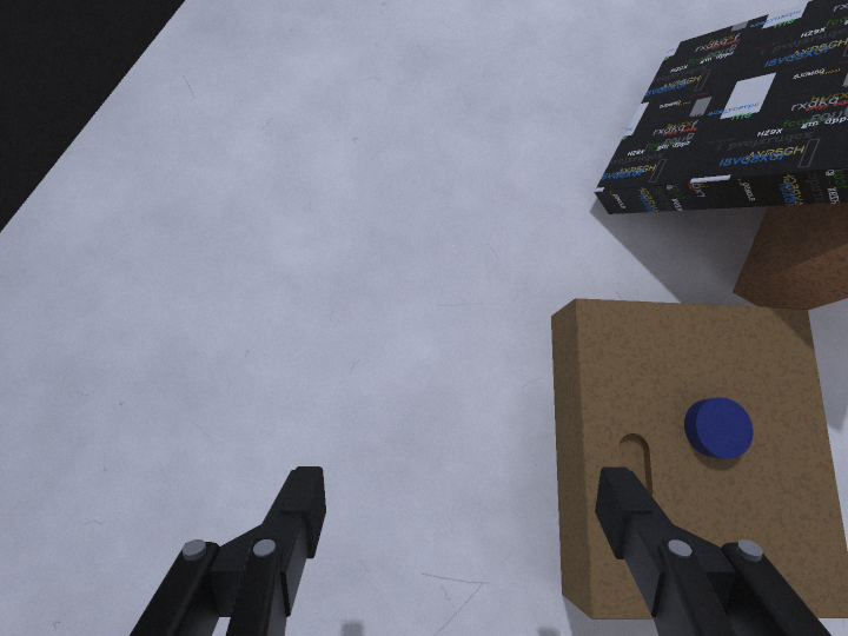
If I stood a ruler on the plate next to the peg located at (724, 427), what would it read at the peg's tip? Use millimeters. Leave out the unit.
9
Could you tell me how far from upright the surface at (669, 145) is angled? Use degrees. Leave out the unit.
38
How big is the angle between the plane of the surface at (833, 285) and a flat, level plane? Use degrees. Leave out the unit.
90
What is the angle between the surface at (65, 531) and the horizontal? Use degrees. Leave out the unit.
0
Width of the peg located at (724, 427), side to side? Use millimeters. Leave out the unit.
26
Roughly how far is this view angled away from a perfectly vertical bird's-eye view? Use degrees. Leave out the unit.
15
